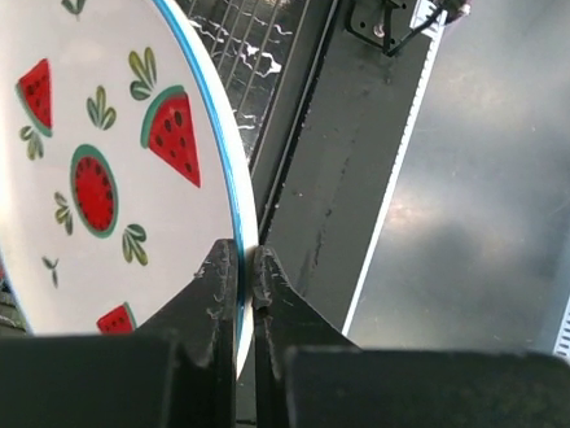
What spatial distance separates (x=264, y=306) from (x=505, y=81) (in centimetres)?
61.5

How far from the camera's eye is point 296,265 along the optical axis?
1.716 ft

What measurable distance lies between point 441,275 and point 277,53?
0.321m

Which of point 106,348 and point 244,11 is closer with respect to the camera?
point 106,348

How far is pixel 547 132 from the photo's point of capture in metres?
0.659

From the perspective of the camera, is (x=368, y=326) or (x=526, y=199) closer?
(x=368, y=326)

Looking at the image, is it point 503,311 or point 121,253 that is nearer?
point 121,253

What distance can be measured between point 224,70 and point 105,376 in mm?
461

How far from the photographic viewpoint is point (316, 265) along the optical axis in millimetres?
533

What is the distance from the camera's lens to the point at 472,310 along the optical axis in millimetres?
639

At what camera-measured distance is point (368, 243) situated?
0.558 metres

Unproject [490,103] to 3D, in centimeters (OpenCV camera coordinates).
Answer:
(24.6, -13.3, 61.2)

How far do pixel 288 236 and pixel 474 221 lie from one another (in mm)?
250

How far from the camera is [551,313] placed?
0.702 metres

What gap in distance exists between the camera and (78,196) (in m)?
0.223

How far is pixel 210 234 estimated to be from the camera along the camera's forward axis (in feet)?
0.536

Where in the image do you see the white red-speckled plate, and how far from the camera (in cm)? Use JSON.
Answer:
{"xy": [112, 157], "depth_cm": 19.8}

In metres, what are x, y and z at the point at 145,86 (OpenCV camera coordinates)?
(-0.049, -0.045, 0.173)
